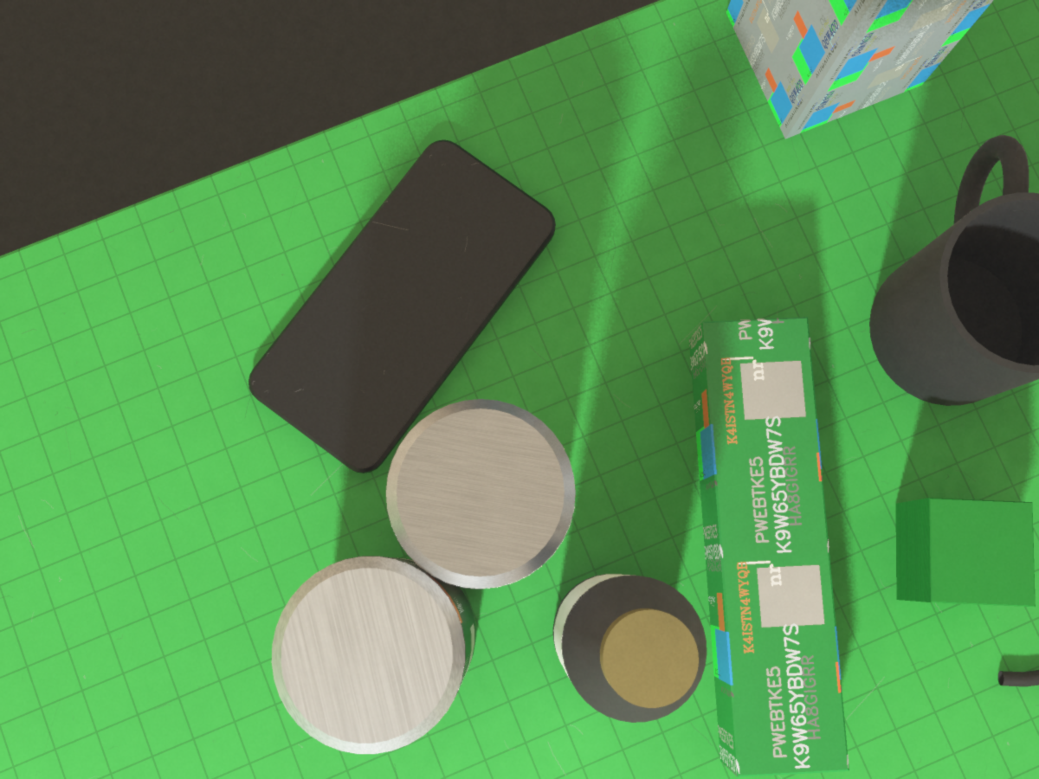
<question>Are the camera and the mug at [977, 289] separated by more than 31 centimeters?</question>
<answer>Yes</answer>
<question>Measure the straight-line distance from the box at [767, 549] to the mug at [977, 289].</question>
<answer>16.6 centimeters</answer>
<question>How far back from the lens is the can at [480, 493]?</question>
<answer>39.3 centimeters</answer>
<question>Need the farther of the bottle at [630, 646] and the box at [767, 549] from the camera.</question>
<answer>The box</answer>
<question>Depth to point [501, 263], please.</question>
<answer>52.3 centimeters</answer>
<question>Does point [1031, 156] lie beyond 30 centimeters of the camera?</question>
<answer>Yes</answer>
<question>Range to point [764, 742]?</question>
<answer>46.0 centimeters</answer>
